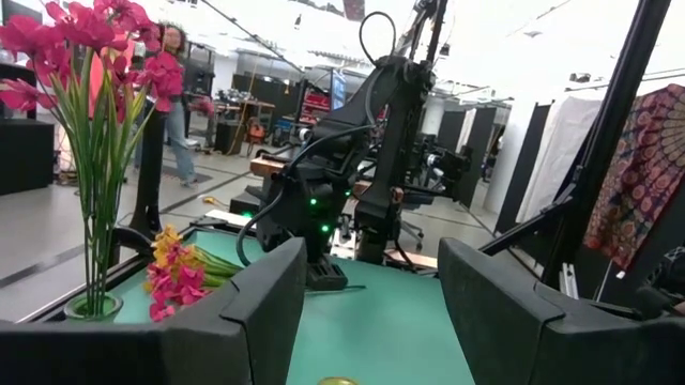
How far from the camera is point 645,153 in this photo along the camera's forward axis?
219.9 centimetres

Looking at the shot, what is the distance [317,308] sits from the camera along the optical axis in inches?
21.04

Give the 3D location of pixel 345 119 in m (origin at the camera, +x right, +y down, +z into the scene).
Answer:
(0.001, -0.101, 0.464)

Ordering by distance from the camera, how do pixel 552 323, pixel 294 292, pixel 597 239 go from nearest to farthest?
1. pixel 552 323
2. pixel 294 292
3. pixel 597 239

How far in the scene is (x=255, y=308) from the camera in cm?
6.2

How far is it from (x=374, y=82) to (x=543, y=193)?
3512mm

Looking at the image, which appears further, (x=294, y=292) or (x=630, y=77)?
(x=630, y=77)

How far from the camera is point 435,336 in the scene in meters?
0.53

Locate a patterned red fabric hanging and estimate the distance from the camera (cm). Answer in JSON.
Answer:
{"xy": [648, 172], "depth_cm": 215.5}

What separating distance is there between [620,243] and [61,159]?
4568 mm

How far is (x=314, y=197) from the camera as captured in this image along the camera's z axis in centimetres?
42.7

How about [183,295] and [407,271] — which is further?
[407,271]

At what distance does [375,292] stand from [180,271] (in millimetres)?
324

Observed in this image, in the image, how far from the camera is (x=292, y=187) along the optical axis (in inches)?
16.81

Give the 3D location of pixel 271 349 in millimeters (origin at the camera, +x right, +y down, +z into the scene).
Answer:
(-15, 31, 69)

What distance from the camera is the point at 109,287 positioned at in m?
0.47

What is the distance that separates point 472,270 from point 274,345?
1.90 inches

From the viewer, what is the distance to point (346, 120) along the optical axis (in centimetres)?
46.4
